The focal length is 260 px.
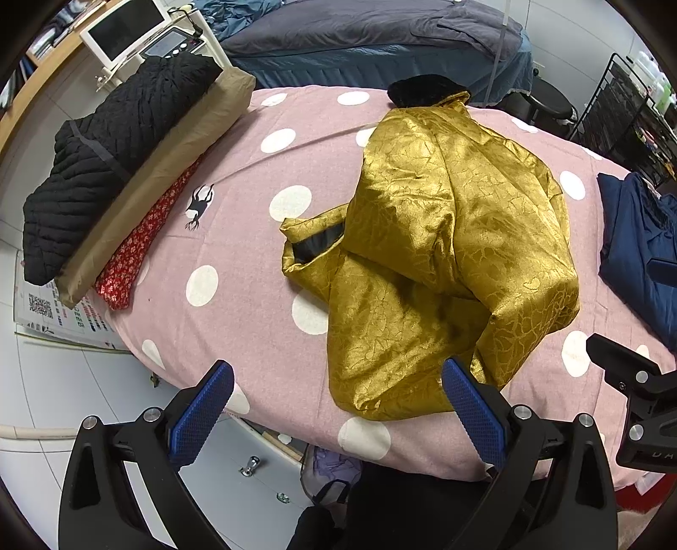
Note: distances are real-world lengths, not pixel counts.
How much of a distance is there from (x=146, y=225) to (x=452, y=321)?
62.2cm

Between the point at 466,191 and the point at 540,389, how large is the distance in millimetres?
328

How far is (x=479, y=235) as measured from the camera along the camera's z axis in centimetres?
20.6

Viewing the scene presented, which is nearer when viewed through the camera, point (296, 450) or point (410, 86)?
point (410, 86)

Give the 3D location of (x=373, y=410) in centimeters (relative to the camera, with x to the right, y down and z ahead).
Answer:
(4.1, 15.2, 28.7)

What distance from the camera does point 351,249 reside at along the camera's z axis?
13.11 inches

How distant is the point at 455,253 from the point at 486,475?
36.3 centimetres

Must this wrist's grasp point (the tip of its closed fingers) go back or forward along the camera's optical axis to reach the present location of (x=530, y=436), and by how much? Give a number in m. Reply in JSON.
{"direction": "back", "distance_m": 0.075}

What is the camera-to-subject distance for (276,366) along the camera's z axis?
390 millimetres

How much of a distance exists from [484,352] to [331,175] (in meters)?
0.40

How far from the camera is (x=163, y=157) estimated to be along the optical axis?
392mm

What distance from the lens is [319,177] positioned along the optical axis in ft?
1.52

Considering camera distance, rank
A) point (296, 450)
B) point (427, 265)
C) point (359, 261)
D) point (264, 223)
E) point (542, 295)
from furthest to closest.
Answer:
1. point (296, 450)
2. point (264, 223)
3. point (359, 261)
4. point (427, 265)
5. point (542, 295)

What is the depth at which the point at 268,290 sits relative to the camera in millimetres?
425

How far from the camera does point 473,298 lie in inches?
8.77

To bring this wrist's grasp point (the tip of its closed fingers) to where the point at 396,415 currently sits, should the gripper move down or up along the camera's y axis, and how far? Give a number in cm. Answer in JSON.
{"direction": "down", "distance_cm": 11.6}

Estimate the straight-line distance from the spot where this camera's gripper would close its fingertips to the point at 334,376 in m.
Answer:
0.23

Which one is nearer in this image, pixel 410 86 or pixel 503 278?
pixel 503 278

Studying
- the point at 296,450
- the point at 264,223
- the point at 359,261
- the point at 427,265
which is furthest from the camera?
the point at 296,450

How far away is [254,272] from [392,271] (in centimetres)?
24.0

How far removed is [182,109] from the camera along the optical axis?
35.7 cm

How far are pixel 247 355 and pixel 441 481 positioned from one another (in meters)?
0.39

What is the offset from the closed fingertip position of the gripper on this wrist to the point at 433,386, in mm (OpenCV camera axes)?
(95, 68, 108)

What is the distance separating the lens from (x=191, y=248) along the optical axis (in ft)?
1.58

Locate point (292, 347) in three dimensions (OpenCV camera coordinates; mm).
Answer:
(-73, 98, 393)

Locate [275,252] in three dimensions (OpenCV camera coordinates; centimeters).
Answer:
(-11.0, -5.6, 44.1)

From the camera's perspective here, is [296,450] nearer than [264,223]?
No
